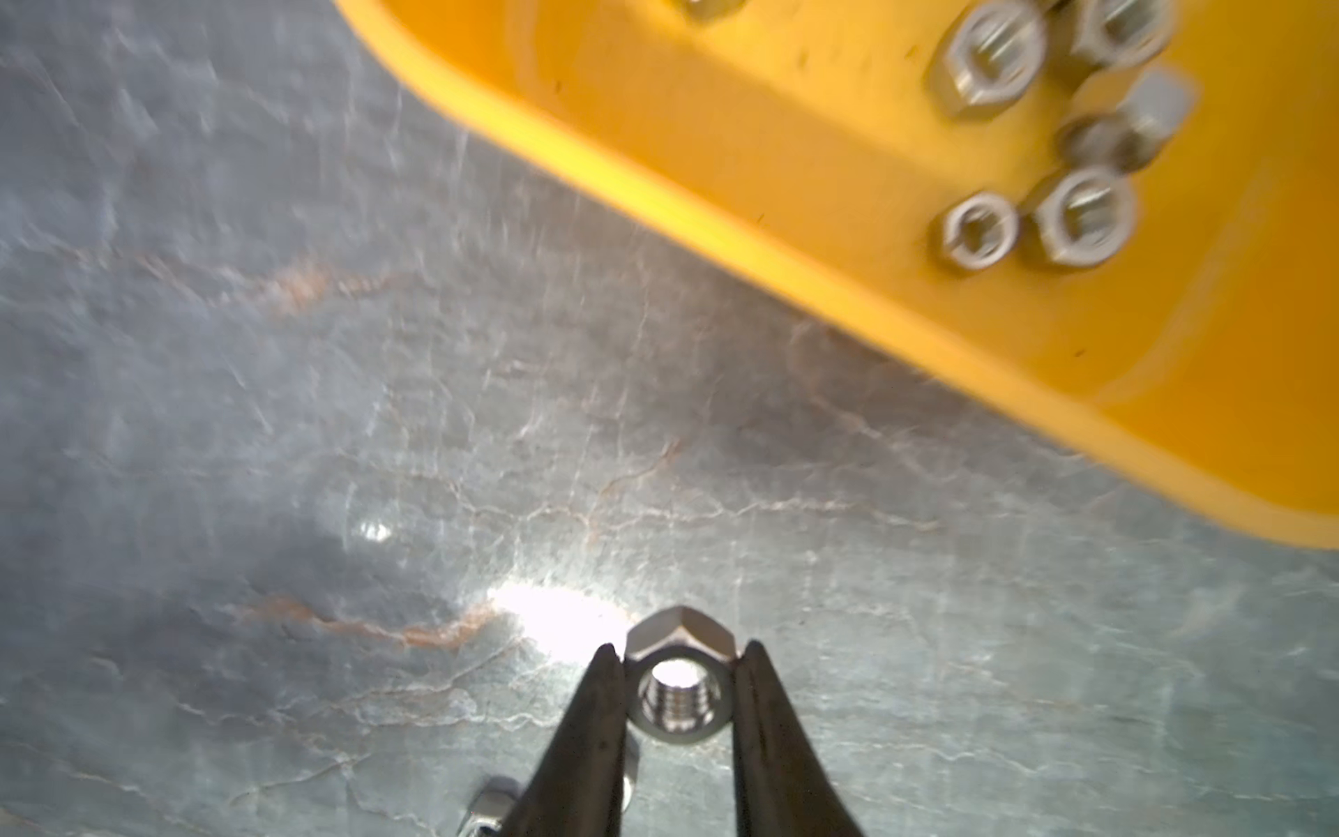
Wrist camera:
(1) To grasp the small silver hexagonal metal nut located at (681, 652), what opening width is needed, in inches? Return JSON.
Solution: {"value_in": 0.8}
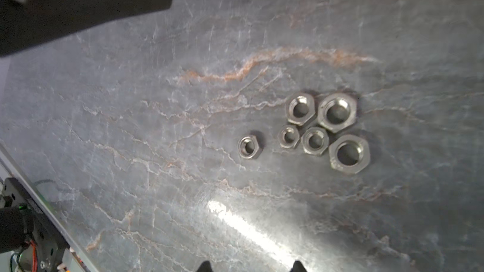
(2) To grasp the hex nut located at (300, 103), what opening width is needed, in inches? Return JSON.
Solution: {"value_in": 0.8}
